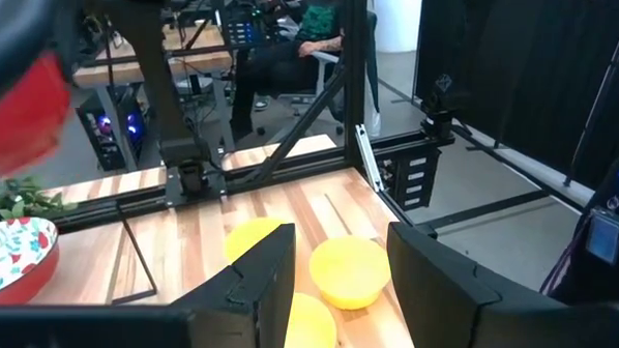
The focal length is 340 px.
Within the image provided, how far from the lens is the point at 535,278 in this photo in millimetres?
1489

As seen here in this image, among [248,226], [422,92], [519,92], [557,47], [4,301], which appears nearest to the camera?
[4,301]

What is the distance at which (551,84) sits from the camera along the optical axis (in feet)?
6.69

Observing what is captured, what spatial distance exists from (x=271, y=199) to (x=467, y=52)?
0.49 meters

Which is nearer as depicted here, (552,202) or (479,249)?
(479,249)

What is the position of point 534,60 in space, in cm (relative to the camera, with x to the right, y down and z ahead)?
(142.6, -71.7, 210.0)

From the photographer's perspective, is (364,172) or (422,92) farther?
(422,92)

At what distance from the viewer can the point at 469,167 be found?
90.14 inches

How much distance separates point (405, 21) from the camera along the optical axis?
12.373 feet

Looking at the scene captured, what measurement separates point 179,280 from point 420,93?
117.87 inches

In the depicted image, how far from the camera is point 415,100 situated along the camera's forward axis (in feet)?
10.46

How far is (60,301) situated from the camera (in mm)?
341

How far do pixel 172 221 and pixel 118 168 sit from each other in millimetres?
2075

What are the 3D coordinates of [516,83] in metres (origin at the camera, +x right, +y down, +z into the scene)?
(1.401, -0.614, 2.252)

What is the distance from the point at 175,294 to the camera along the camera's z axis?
0.52 m

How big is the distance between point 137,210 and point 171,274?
0.672 feet

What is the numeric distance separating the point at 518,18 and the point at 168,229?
2.45 metres

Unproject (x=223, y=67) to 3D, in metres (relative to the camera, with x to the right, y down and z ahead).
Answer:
(-0.459, -0.563, 1.796)

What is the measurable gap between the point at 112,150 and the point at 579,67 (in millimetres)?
2988

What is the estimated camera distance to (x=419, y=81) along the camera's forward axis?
10.119 feet

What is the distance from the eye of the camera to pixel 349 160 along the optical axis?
2.591 feet

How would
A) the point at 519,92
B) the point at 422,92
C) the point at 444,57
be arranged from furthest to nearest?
1. the point at 422,92
2. the point at 444,57
3. the point at 519,92

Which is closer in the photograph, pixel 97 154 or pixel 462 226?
pixel 462 226
